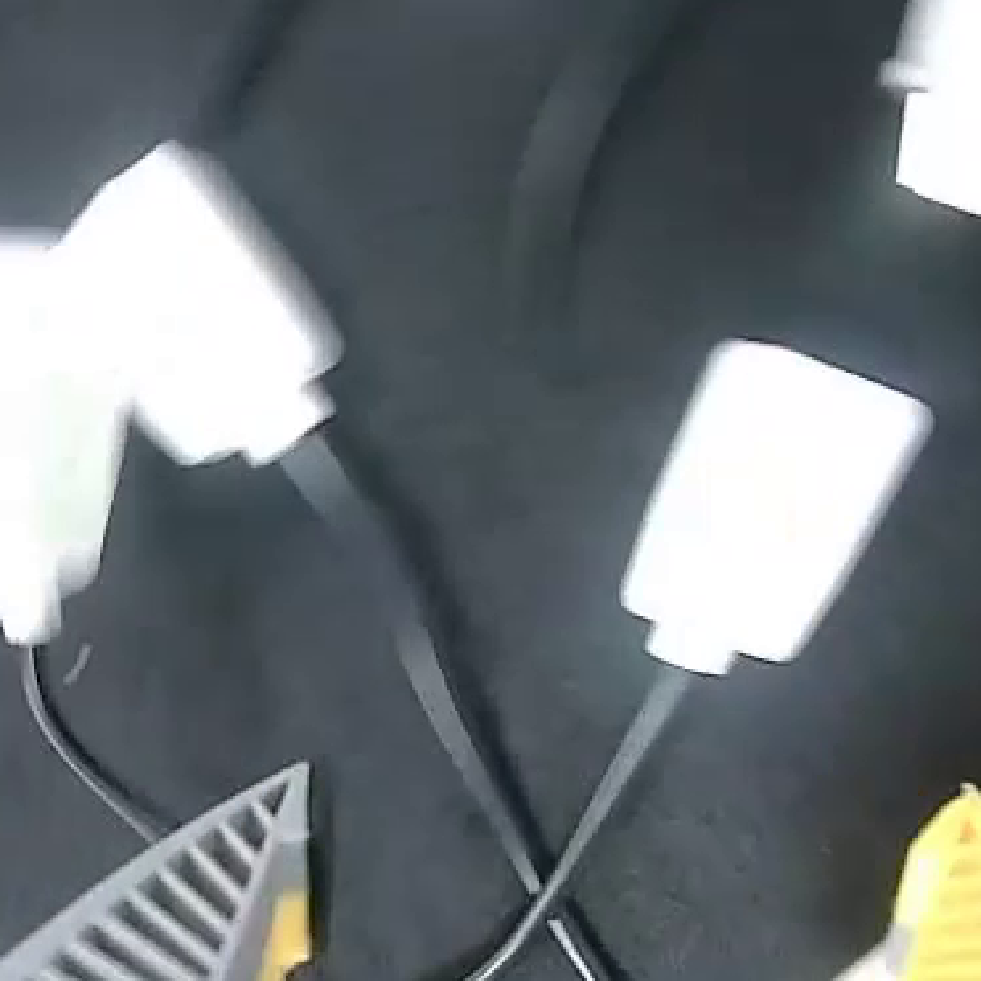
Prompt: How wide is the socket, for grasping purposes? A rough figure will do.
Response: 0.04 m or so.

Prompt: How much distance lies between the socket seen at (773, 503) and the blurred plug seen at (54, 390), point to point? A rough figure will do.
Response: That's roughly 0.14 m.

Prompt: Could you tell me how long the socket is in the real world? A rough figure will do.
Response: Estimated 0.06 m.

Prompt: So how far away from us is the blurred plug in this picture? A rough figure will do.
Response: About 0.23 m.

